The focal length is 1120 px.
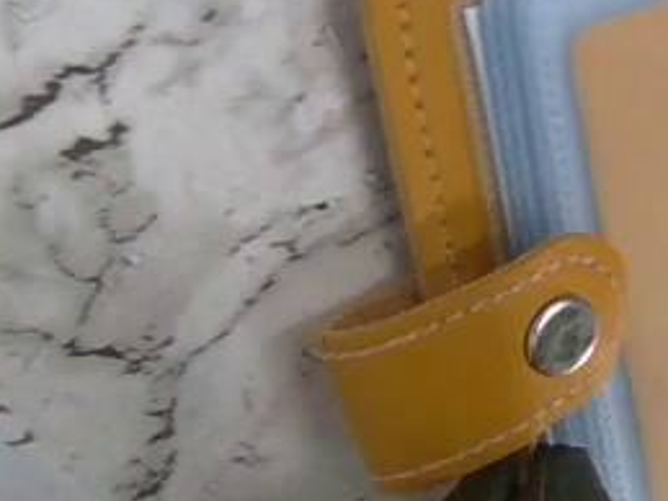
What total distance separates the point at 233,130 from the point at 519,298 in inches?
1.43

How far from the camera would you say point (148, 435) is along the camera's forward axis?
135mm

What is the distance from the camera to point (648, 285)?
0.139m

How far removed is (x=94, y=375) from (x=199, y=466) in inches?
0.67

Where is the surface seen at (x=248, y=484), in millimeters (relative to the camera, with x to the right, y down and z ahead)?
(-10, 29, 141)

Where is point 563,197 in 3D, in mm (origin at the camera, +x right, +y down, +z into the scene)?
(27, -6, 131)

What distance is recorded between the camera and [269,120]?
0.424ft

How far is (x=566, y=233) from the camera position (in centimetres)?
13.1

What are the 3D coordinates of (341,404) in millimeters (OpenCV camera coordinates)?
(1, 18, 132)

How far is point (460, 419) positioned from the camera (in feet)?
0.417

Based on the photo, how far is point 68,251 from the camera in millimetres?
126

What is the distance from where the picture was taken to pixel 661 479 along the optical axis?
14.9 cm

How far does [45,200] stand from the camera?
0.124m

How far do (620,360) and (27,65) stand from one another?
0.076 m

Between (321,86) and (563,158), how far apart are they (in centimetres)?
2.9

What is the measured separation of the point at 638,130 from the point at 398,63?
30mm

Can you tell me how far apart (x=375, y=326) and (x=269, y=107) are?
0.027m

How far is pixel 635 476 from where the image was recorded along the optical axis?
14.7cm
